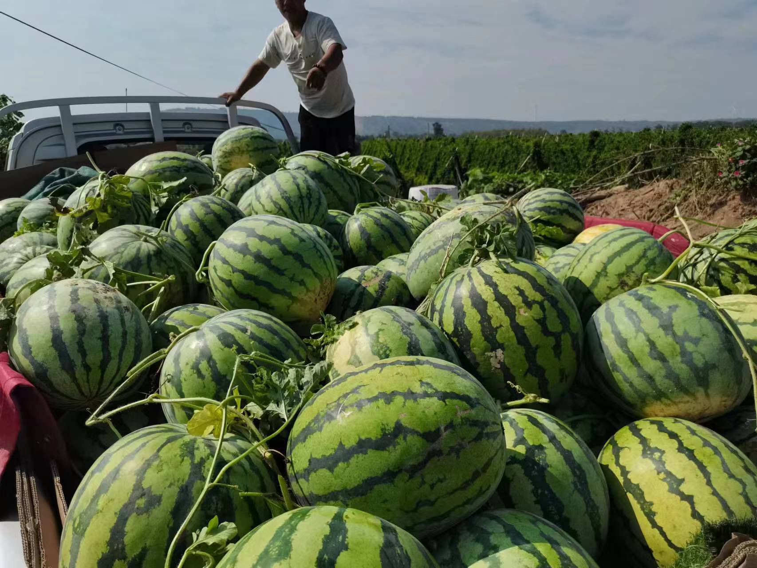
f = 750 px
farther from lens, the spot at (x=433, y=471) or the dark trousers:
the dark trousers
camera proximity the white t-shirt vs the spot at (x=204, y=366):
the spot at (x=204, y=366)
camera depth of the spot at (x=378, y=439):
1.9 m
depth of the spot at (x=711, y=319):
2.2 m
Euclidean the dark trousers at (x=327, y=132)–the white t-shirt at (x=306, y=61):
0.5 m
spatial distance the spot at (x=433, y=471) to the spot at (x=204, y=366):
0.8 m
